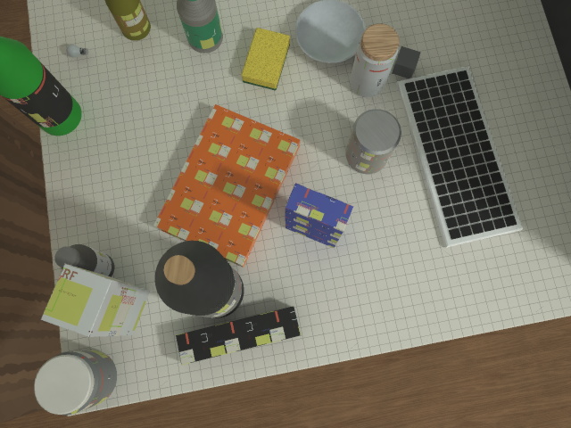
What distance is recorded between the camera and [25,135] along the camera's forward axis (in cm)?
150.2

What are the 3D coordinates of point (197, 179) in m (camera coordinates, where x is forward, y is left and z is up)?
(0.865, 0.144, 0.056)

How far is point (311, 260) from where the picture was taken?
868 millimetres

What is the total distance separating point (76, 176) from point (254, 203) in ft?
1.031

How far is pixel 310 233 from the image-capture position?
829mm

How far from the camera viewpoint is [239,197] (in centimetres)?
85.9

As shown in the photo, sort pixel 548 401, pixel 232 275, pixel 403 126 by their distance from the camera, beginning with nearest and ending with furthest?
pixel 232 275, pixel 403 126, pixel 548 401

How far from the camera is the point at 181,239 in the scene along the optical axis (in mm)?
876

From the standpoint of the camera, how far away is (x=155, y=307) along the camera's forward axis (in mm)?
853

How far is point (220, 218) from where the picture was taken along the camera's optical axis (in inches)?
33.52

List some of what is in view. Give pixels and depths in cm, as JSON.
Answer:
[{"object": "box", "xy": [237, 335], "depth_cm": 80.4}, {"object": "block", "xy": [406, 62], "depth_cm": 90.5}]

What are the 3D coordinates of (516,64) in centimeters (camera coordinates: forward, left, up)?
(94.2, -41.2, 26.7)

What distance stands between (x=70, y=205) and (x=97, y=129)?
5.52 inches

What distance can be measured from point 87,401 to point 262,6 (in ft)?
2.371

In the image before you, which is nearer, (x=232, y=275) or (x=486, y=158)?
(x=232, y=275)

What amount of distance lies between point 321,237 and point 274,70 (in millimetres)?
305

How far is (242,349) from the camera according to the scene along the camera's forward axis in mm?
799

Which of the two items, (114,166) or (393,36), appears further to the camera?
(114,166)
